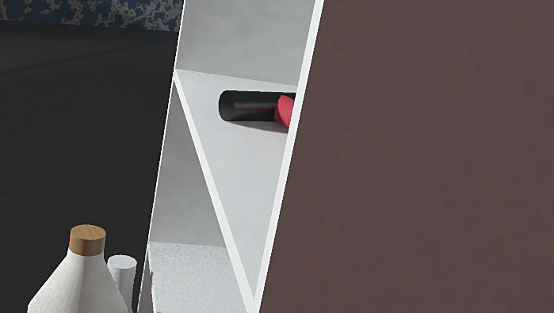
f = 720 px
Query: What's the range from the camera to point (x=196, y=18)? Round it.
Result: 0.77 m
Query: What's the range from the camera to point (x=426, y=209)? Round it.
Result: 0.33 m
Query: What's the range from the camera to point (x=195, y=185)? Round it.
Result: 0.83 m
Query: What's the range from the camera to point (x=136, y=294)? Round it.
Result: 1.15 m
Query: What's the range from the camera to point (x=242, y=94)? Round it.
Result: 0.62 m
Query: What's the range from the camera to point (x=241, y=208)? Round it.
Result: 0.45 m
